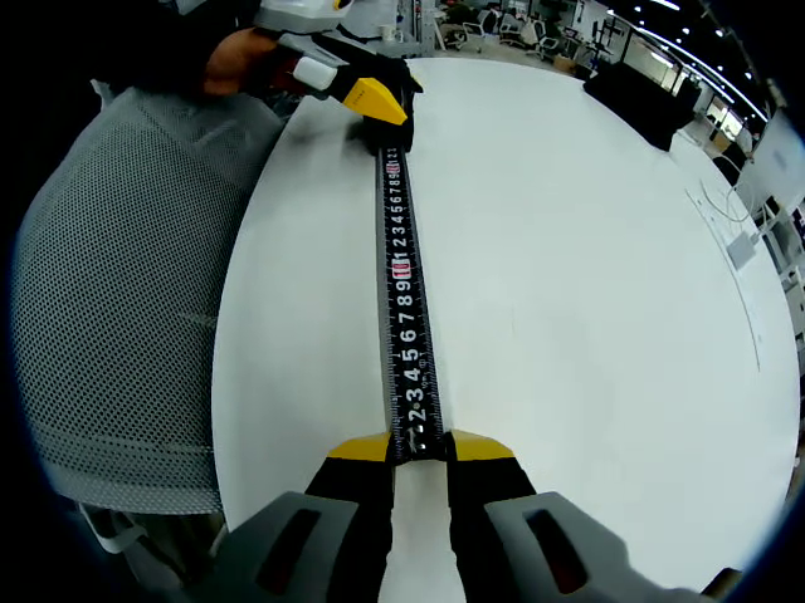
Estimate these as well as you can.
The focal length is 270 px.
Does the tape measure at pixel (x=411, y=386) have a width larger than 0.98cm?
Yep

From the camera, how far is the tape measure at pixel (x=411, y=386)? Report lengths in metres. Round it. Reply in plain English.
In camera coordinates, the tape measure at pixel (x=411, y=386) has a depth of 0.12m.

